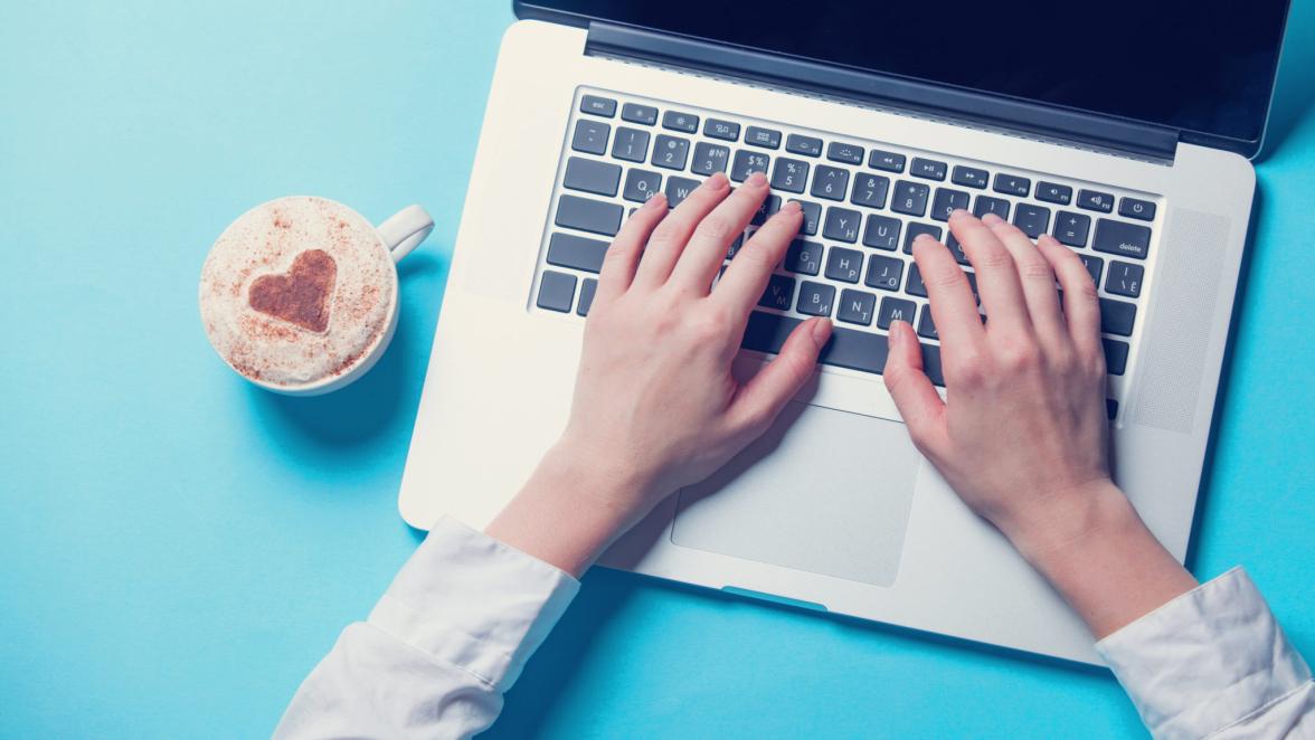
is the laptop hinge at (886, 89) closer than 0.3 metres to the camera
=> nope
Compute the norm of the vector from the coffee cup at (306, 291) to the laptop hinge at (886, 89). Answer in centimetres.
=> Best guess: 28.3 centimetres.
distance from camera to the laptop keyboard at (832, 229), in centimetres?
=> Maybe 57.1 centimetres.
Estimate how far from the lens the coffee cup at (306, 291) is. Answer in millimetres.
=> Maybe 540 millimetres.
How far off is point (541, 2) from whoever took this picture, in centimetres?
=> Estimated at 58.8 centimetres.
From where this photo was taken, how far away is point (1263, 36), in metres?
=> The camera is 0.555 metres from point (1263, 36).
